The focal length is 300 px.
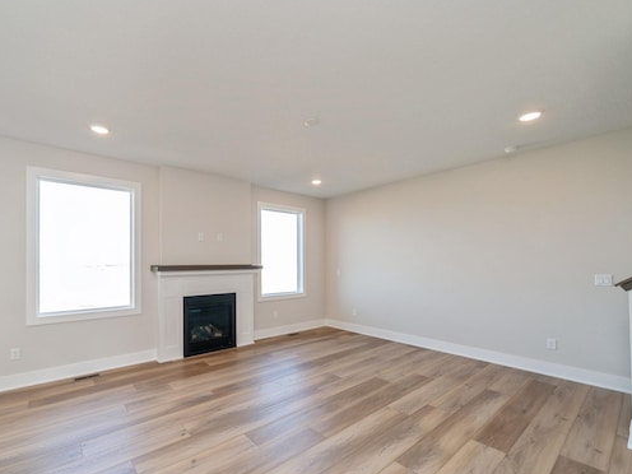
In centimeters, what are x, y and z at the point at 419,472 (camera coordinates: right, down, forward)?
(62, 146, 196)

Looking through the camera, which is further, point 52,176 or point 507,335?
point 507,335

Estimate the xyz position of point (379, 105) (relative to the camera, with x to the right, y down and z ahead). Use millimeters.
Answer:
(489, -1090, 2588)

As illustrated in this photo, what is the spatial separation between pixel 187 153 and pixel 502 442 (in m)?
3.97

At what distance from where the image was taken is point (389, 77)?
2.21 meters

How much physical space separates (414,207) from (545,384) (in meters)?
2.62

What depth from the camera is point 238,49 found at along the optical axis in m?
1.79

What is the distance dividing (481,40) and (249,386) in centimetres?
337

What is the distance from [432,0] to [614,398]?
381 cm

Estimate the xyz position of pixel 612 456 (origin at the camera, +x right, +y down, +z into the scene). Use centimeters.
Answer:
(192, 146, 225)

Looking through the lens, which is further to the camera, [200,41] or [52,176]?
[52,176]

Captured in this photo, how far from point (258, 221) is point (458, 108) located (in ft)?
11.2

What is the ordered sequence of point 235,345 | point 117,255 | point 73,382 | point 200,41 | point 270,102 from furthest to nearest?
point 235,345 → point 117,255 → point 73,382 → point 270,102 → point 200,41

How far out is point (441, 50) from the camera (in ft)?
6.44

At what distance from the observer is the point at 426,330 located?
4.75 meters

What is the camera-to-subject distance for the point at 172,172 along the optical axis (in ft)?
13.1

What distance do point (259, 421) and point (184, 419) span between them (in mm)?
619

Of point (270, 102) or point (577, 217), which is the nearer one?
point (270, 102)

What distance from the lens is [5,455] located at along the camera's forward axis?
5.83 feet

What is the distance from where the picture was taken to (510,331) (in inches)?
158

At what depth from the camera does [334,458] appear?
2.02 meters

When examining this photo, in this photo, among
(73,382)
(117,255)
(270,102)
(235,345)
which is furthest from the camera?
(235,345)

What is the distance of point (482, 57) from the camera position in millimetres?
2074
